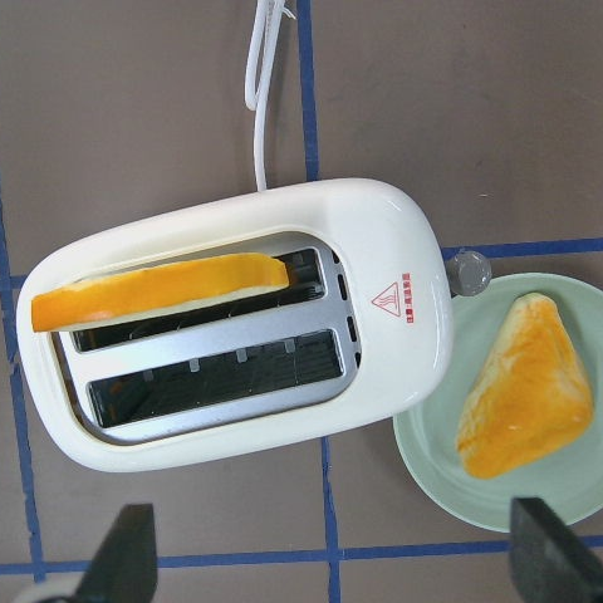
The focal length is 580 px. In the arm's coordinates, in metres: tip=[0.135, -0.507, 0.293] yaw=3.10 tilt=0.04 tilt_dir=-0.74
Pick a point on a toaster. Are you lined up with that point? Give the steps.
Toaster: pixel (325, 354)
Going straight down, the gripper lands at: (318, 397)
Error right in the picture ~ 0.005 m
Error up in the picture ~ 0.018 m
Picture right, in the arm's axes = (cos(yaw), sin(yaw)) = (cos(3.10), sin(3.10)) = (-0.999, 0.042)
Picture up, in the arm's axes = (-sin(yaw), cos(yaw)) = (-0.042, -0.999)
Move = error right * picture right + error up * picture up = 0.005 * (-0.999, 0.042) + 0.018 * (-0.042, -0.999) = (-0.006, -0.018) m
Target = tip + move = (0.135, -0.507) + (-0.006, -0.018) = (0.129, -0.525) m
Length of the move = sqrt((-0.006)**2 + (-0.018)**2) = 0.019 m
Lined up (within 0.02 m)? 0.019 < 0.02, so yes
